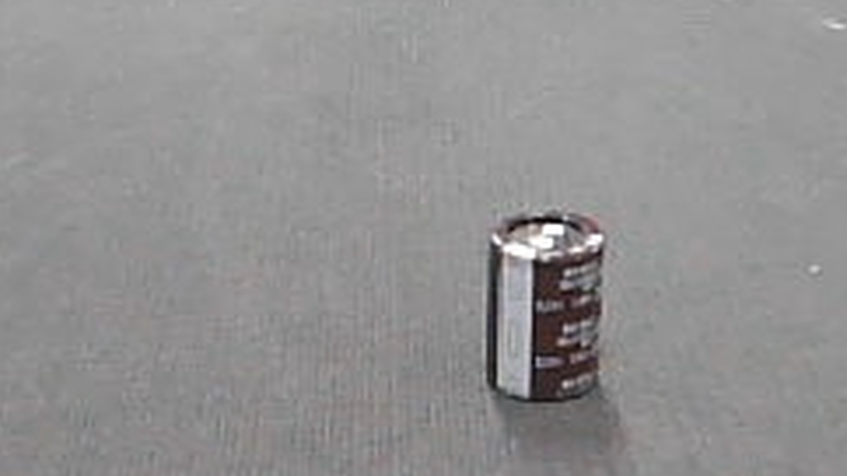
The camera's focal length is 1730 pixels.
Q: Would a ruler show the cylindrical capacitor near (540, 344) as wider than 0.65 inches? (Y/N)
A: Y
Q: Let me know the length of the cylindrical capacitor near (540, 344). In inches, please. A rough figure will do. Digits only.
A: 2
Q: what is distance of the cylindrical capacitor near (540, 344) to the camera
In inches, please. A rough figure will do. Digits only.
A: 17
